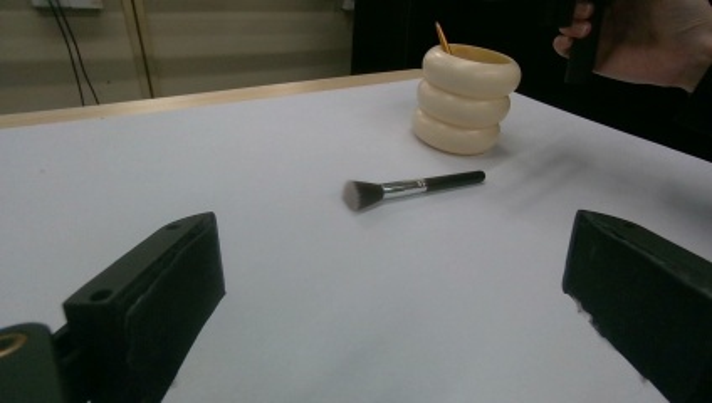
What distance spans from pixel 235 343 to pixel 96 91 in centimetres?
144.1

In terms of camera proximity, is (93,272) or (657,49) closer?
(93,272)

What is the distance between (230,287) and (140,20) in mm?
1414

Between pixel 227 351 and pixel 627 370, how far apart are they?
8.68 inches

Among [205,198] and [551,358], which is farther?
[205,198]

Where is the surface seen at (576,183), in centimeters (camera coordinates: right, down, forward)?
(23.3, -1.9, 38.2)

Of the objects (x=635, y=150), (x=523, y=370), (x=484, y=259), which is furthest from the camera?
(x=635, y=150)

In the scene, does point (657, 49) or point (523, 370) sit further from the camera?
point (657, 49)

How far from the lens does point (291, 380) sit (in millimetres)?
177

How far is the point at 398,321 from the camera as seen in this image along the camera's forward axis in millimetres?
213

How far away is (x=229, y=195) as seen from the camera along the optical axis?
29.2 centimetres

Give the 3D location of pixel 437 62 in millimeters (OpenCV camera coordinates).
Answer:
(82, -140, 366)

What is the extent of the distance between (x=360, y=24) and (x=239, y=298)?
1.41 meters

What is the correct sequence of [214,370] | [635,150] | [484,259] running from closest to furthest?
[214,370] → [484,259] → [635,150]

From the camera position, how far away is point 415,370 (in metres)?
0.19

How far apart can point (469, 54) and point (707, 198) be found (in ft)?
0.98

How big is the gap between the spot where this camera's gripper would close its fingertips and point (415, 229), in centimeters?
17.7

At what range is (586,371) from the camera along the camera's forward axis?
20.0 cm

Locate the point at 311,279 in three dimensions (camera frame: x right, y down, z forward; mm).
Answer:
(-28, 49, 231)

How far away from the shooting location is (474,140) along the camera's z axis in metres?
0.39

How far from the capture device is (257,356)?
0.606ft

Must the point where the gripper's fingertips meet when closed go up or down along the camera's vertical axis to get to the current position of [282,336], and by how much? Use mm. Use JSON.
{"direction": "down", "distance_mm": 65}

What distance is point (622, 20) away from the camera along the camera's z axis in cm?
34.5

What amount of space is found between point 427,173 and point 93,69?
135.8cm

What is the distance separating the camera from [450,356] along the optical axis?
19.8 cm

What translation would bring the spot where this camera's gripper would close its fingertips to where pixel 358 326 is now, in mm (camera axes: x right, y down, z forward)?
(-8, 63, 93)

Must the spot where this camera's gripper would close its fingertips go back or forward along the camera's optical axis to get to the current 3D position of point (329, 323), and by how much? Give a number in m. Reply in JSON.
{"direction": "forward", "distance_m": 0.092}
